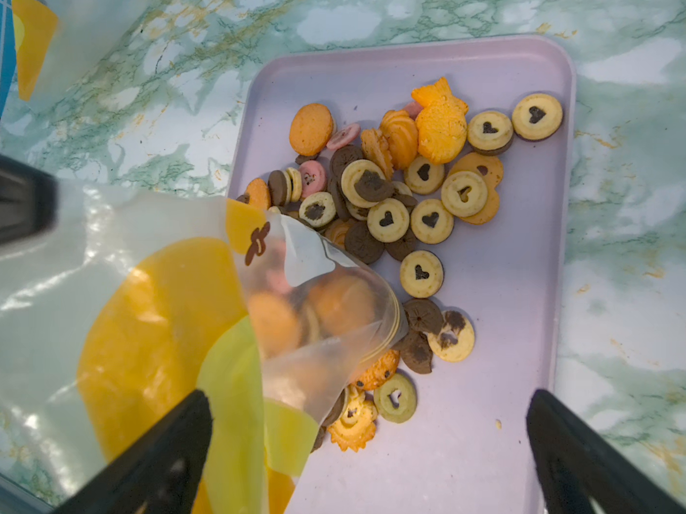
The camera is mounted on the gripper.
Operator: If I flick the lilac tray near (447, 465) sideways toward whichever left-or-right border of the image is closest, does it go right or left?
Robot: right
Operator: Does moving the lilac tray near (447, 465) to the image centre require decreasing its x-coordinate?
Robot: yes
Operator: Suppose another picture is butted against this photo's left edge. Is the ziploc bag near (63, 298) nearer that shared border than the opposite edge?
Robot: yes
Operator: Does dragging the ziploc bag near (63, 298) leftward take it away from the middle of the image?
Robot: yes
